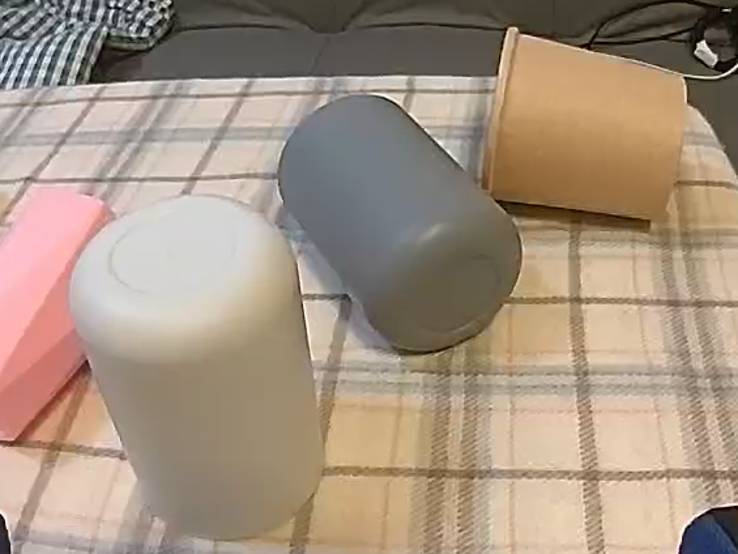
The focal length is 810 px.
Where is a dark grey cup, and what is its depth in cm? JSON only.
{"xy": [430, 259], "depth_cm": 29.2}
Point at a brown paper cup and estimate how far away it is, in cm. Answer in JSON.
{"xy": [583, 128], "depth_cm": 34.3}
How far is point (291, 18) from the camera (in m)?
1.056
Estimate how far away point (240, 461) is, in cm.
24.5
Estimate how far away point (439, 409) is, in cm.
30.8
